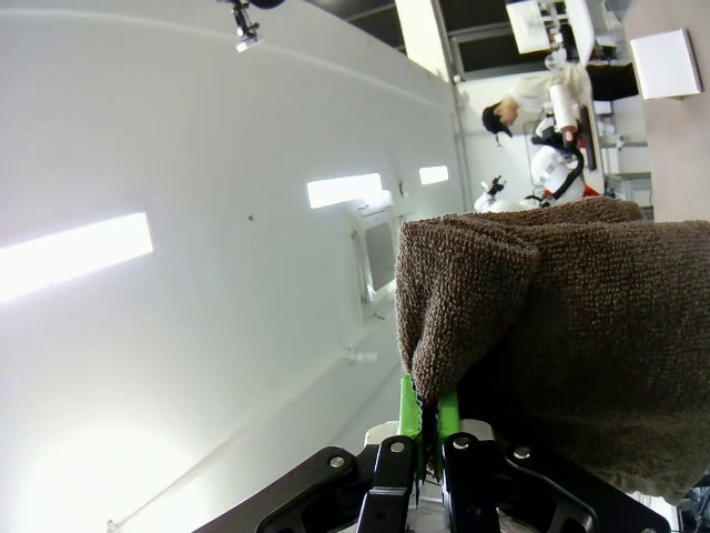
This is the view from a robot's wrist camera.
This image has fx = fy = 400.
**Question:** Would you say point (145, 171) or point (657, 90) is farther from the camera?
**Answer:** point (145, 171)

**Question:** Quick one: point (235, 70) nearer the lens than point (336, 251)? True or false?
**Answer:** true

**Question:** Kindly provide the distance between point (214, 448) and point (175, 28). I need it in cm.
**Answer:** 208cm

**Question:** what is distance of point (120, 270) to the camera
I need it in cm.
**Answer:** 144cm

